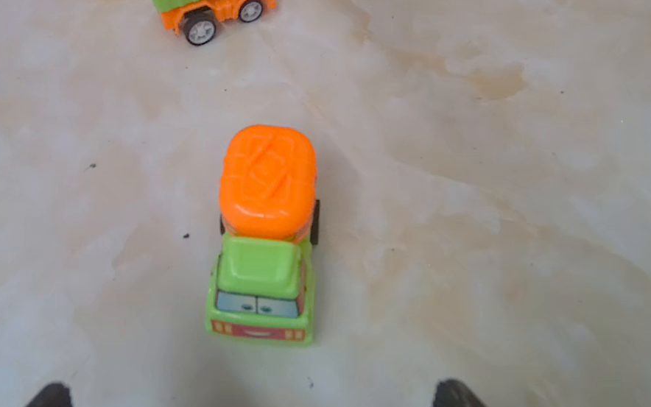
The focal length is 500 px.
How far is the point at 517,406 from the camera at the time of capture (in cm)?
14.6

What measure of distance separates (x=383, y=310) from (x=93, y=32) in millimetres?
153

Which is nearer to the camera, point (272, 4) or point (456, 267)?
point (456, 267)

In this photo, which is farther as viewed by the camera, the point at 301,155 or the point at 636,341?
the point at 636,341

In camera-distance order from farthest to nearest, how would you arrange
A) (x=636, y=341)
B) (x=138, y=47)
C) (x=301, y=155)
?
(x=138, y=47) → (x=636, y=341) → (x=301, y=155)

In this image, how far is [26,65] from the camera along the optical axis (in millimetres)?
182

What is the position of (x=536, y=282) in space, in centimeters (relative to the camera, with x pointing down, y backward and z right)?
(2.0, -15.9, 5.9)

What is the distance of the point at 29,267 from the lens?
0.151 meters

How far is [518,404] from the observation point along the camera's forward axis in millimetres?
146

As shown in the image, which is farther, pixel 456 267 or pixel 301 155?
pixel 456 267

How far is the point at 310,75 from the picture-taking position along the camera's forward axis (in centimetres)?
18.6

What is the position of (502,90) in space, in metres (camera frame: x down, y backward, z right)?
(-0.040, -0.187, 0.062)

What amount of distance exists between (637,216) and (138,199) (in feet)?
0.513

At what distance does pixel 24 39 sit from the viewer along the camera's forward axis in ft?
0.616

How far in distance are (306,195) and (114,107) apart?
0.095 m

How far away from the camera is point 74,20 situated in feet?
0.634

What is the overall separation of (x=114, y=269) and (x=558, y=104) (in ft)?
0.523

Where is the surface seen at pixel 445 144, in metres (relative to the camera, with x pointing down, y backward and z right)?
(-0.020, -0.176, 0.039)

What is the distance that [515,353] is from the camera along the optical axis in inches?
5.93

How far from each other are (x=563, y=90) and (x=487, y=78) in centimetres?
2.5

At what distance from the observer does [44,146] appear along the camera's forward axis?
16.8 cm

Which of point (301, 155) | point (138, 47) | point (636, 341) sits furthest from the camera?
point (138, 47)

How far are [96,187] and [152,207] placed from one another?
2.2cm
